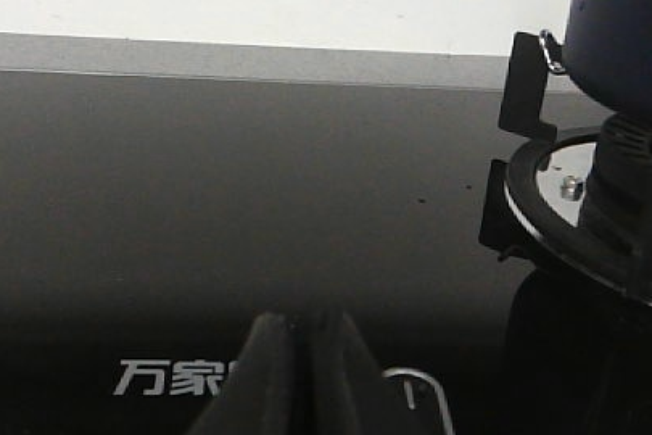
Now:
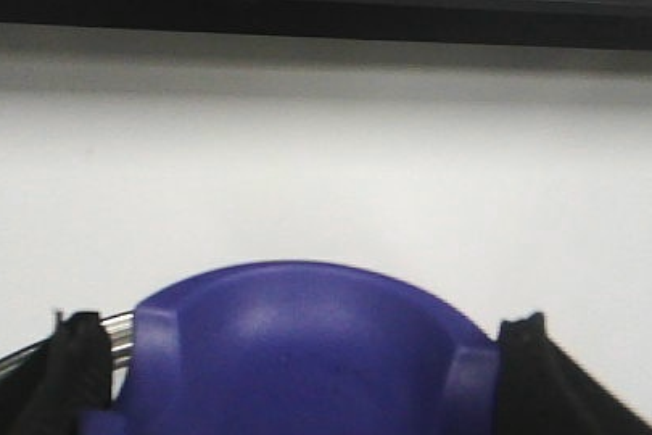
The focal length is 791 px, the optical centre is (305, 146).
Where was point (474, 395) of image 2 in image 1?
moved
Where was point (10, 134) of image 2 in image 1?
out of view
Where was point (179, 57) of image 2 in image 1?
out of view
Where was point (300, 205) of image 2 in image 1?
out of view
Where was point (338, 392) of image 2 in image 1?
out of view
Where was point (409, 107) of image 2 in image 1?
out of view
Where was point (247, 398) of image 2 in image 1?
out of view
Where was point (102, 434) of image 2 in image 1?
on the gripper
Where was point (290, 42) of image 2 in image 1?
out of view
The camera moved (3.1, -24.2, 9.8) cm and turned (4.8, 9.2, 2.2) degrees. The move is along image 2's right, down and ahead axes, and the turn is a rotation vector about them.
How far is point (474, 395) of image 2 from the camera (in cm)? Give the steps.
Same point in image 1: it moved, so can't triangulate
Depth by eye ≈ 10.9 cm
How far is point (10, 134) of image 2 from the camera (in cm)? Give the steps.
Same point in image 1: out of view, so can't triangulate
Depth by eye ≈ 38.2 cm
